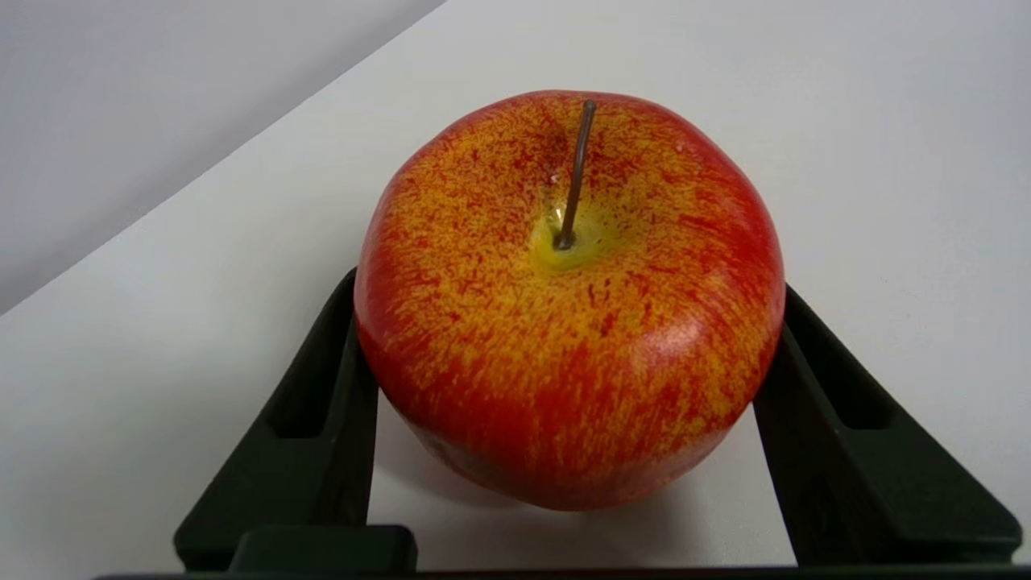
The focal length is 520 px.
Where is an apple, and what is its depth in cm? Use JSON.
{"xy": [569, 299], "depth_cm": 7.4}
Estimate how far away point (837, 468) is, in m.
0.073
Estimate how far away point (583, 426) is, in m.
0.074
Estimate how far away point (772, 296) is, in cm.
7.8
